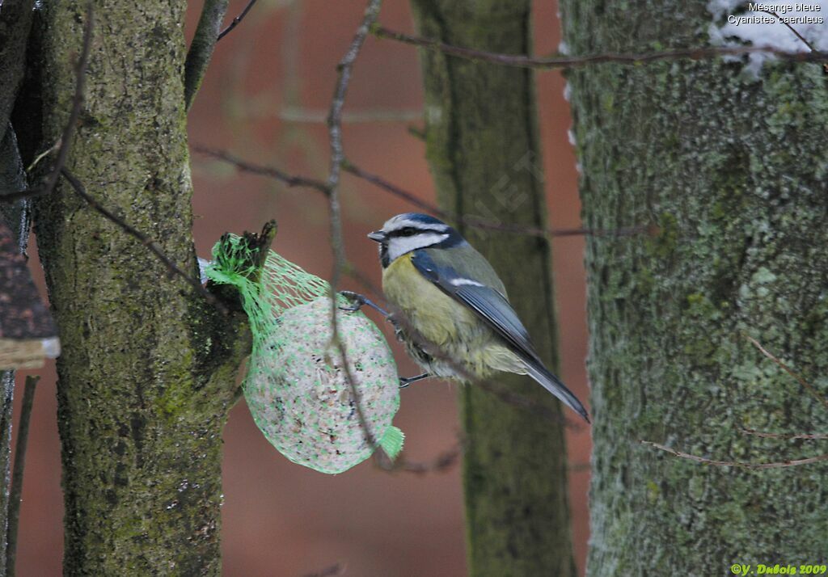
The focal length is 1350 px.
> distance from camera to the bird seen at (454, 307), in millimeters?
about 579 mm
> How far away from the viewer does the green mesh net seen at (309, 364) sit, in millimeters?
about 482 mm
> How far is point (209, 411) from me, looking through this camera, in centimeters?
about 46.0 cm
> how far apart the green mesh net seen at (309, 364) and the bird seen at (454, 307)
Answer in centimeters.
about 11.3 cm
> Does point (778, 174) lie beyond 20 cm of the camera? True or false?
true
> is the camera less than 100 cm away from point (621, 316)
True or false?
true
